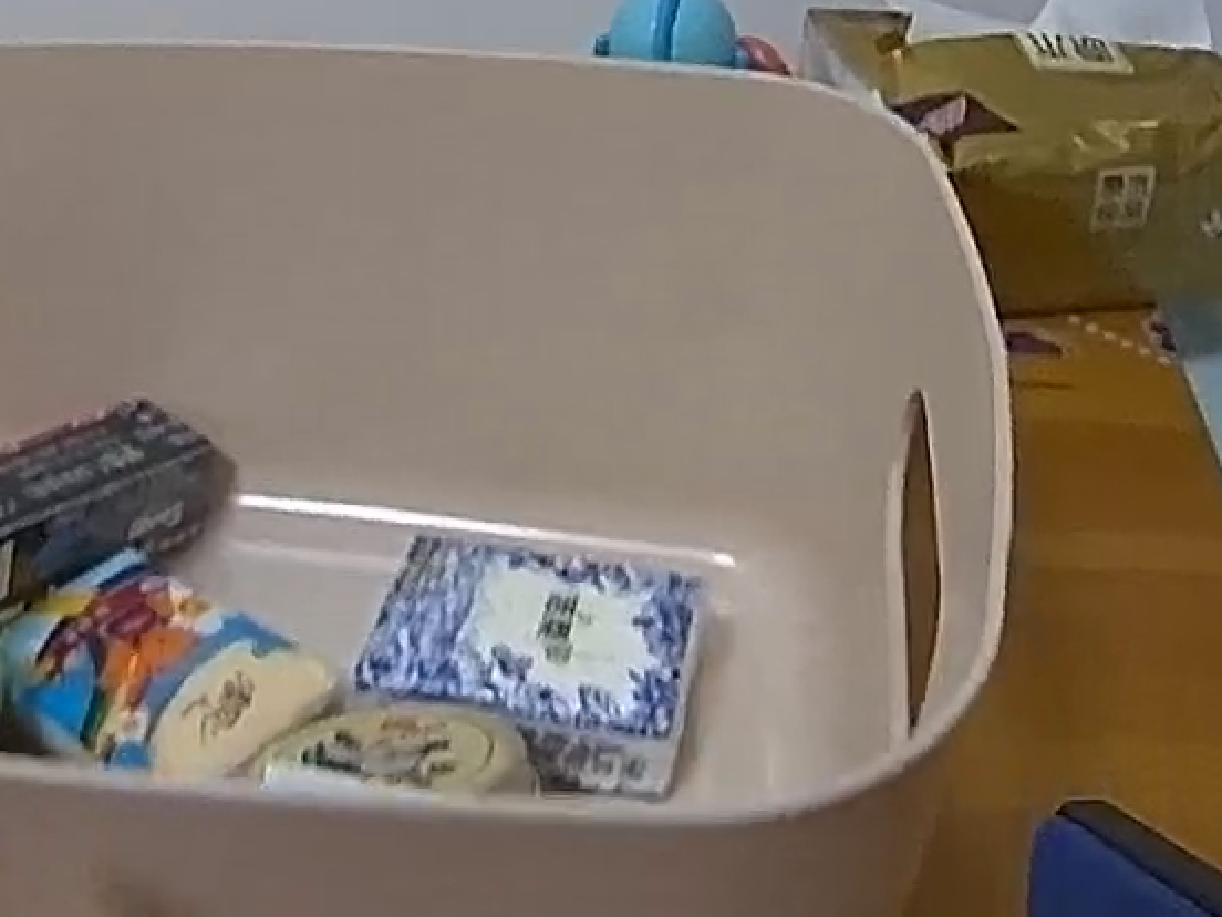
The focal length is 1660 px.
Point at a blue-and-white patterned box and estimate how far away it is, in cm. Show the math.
Pixel: (539, 634)
Endpoints: (363, 641), (692, 688)
Size in pixels = √((692 - 363)² + (688 - 641)²) = 332 px
Real size ≈ 6.6 cm
Distance from the camera = focal length × real size / size in pixels = 1660 × 6.6 / 332 = 33.0 cm
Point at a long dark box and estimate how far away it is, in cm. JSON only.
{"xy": [9, 528], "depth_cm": 31.9}
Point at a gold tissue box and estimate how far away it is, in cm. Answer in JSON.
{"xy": [1094, 160], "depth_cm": 45.2}
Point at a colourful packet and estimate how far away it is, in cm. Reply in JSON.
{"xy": [142, 658], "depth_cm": 32.1}
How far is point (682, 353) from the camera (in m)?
0.36
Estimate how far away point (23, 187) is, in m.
0.35
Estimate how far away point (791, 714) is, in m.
0.33
